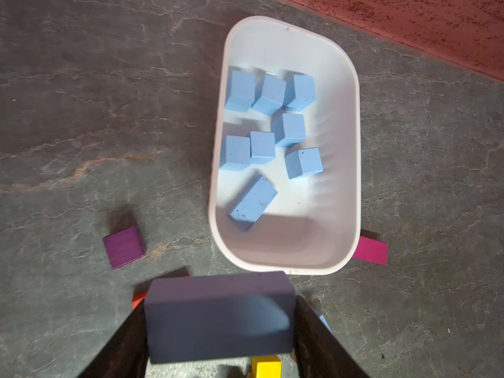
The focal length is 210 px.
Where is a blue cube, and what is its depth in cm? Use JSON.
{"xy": [241, 91], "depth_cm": 24.5}
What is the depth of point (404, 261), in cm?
31.7
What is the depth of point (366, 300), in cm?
29.2
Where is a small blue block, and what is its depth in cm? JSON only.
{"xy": [270, 89], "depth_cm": 25.5}
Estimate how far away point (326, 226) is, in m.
0.25
